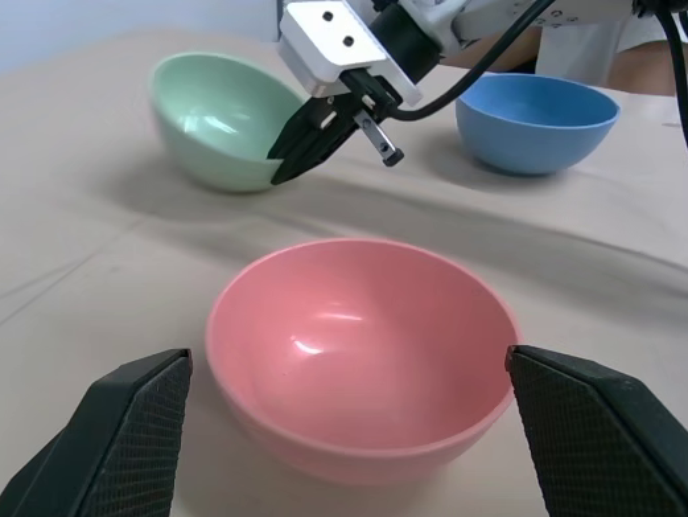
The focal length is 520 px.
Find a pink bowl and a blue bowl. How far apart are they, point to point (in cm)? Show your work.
Pink bowl: pixel (357, 349), depth ≈ 27.8 cm
Blue bowl: pixel (530, 105), depth ≈ 48.9 cm
Difference in the image plane ≈ 28.8 cm
Depth difference = 48.9 - 27.8 = 21.1 cm
Total distance = √(difference in the image plane² + depth difference²) = √(28.8² + 21.1²) = 35.7 cm
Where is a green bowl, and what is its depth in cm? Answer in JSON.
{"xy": [221, 109], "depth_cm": 42.9}
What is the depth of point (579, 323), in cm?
31.1
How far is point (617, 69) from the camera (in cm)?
82.0
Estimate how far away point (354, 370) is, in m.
0.269
